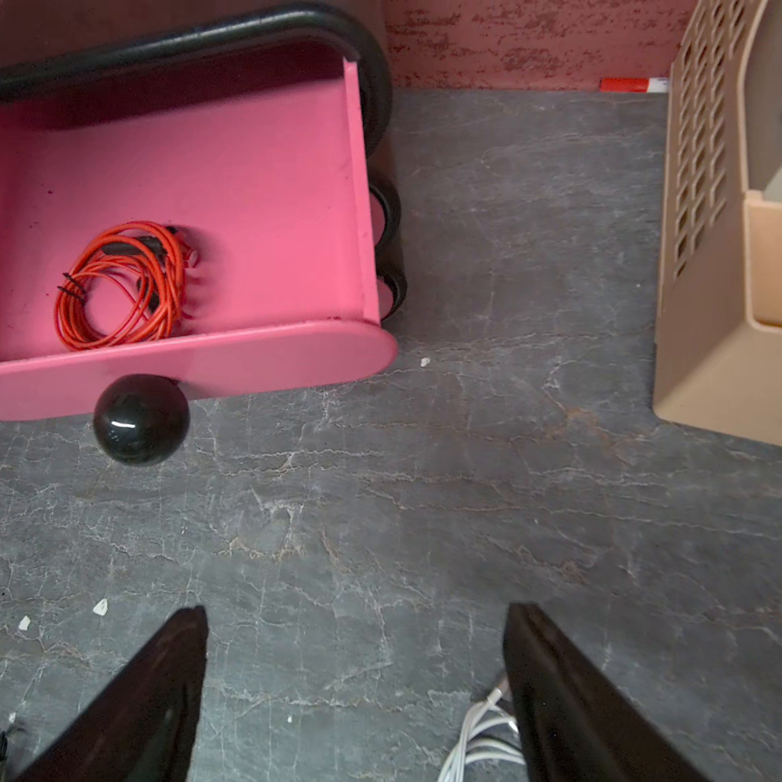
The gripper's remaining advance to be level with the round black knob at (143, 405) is 6 centimeters.
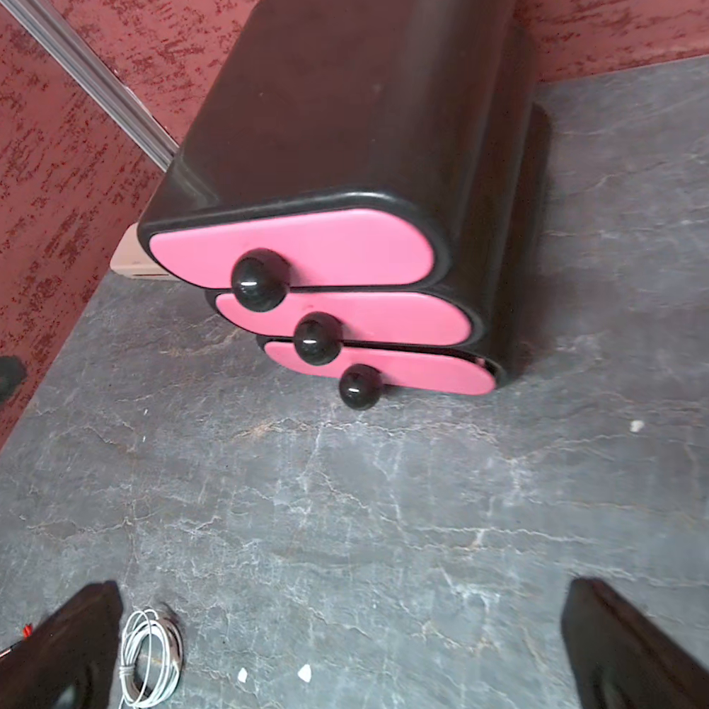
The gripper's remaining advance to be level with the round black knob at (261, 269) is 16 centimeters.
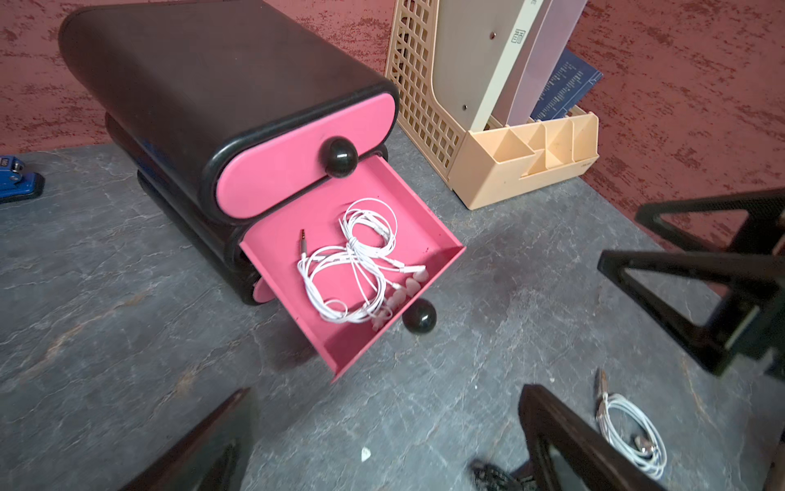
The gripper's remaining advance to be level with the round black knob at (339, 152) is 15 centimeters.
